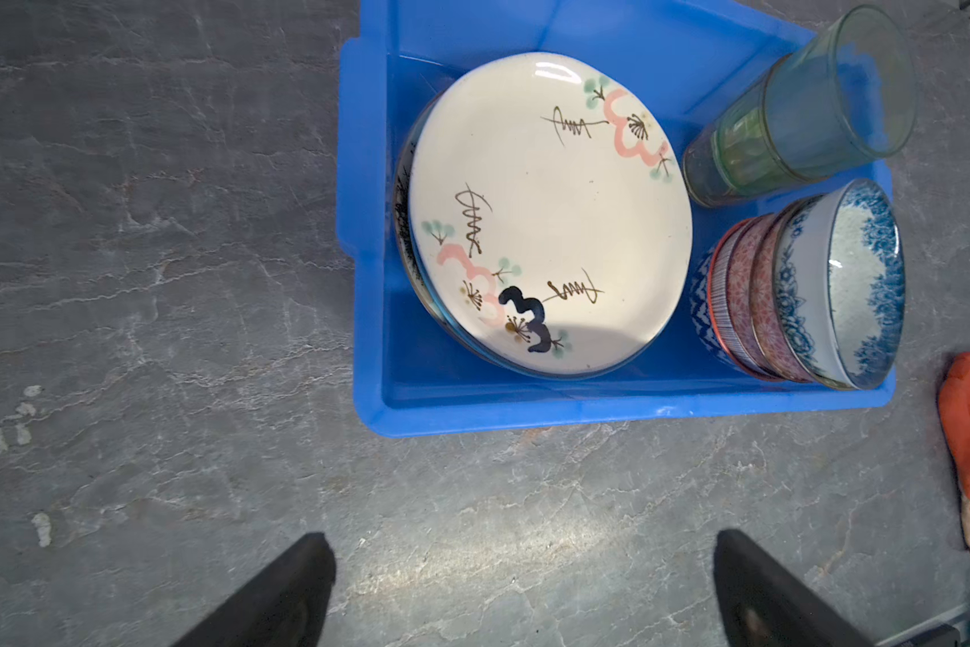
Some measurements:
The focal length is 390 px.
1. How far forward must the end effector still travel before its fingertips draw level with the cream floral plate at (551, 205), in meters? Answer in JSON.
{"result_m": 0.217}
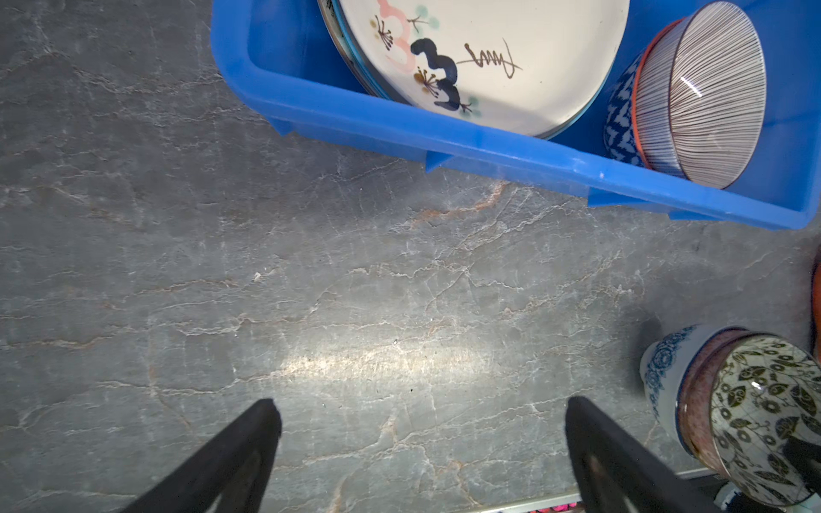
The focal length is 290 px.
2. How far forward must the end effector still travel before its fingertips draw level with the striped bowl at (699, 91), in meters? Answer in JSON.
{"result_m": 0.188}
